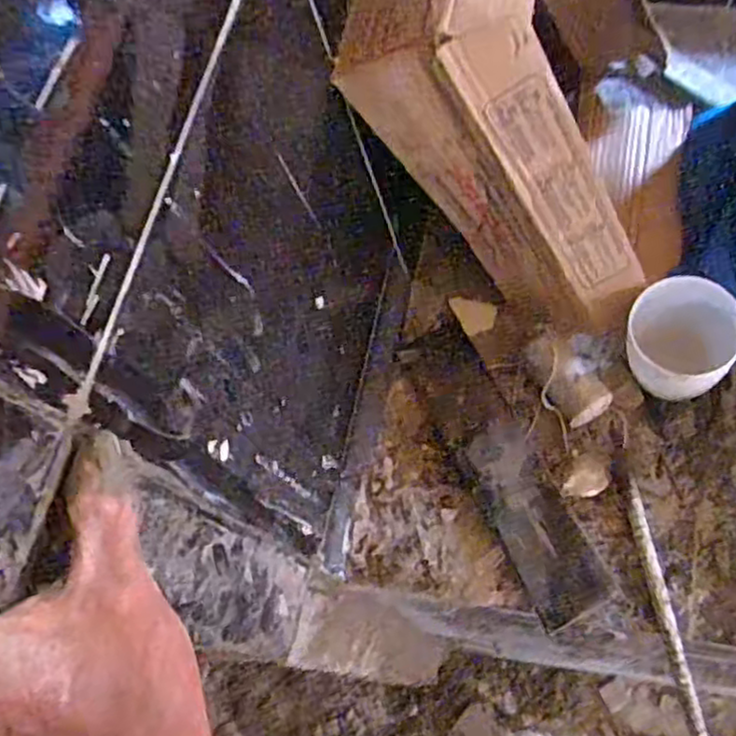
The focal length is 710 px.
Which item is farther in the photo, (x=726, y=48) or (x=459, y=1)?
(x=726, y=48)

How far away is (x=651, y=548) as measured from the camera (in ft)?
1.853

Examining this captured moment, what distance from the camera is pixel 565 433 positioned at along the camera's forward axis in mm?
621

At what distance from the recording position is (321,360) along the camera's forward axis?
52.3 centimetres

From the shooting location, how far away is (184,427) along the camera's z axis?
1.179 feet

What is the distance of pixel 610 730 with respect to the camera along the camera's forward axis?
1.140m

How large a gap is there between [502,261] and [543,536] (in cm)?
24.0

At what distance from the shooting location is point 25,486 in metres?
0.268

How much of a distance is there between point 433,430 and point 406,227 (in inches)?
7.96

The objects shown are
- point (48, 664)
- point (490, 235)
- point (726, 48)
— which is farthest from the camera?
point (726, 48)

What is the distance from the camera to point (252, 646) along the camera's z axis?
1.507 feet

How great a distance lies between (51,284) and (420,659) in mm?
1160

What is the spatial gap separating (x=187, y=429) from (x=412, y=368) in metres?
0.352

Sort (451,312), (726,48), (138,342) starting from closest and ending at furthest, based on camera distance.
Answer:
(138,342) → (451,312) → (726,48)

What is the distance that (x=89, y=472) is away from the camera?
0.919 ft

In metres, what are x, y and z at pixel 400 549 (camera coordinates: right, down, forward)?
(0.030, 0.159, 0.603)

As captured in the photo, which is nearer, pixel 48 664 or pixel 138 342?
pixel 48 664

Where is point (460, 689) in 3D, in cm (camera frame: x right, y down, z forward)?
(17.2, 59.7, 124.7)

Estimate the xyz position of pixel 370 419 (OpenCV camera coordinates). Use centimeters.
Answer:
(0.6, 5.0, 66.5)

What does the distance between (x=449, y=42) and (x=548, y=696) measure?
115.2 centimetres

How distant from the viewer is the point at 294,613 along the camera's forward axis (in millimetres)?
523

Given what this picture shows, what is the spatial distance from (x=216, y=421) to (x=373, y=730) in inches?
41.78

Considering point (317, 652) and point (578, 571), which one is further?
point (317, 652)
